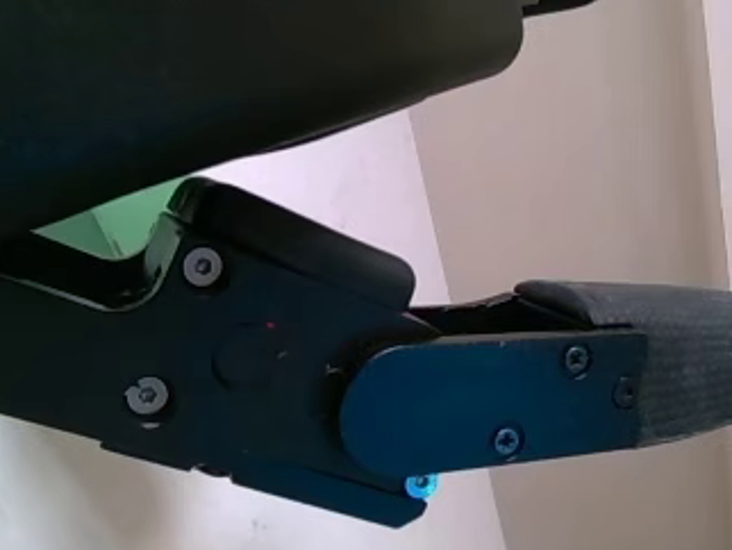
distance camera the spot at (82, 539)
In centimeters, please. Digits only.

24.6

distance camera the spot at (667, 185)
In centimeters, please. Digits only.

61.5

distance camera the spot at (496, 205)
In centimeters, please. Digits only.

64.5

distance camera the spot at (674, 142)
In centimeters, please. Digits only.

60.3

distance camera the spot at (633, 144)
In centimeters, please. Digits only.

61.0

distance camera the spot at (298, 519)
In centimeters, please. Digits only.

36.6

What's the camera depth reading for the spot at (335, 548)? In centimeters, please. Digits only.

39.5

